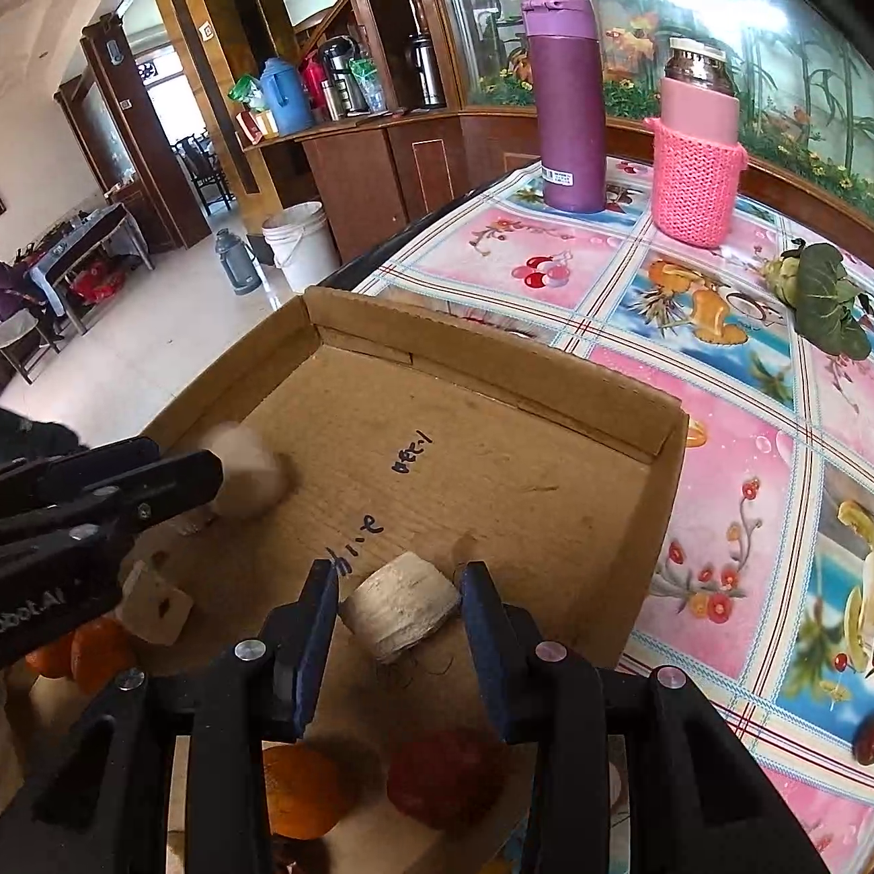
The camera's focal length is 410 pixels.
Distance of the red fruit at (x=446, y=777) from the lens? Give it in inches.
3.4 in.
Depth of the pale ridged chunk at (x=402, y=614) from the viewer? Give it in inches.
4.6 in.
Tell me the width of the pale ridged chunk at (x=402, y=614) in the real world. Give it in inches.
1.3 in.
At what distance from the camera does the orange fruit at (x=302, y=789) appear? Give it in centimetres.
8.6 cm.
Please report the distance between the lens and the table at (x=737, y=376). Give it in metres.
0.166 m.
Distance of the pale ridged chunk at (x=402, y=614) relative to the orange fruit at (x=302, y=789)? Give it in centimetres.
6.2 cm.
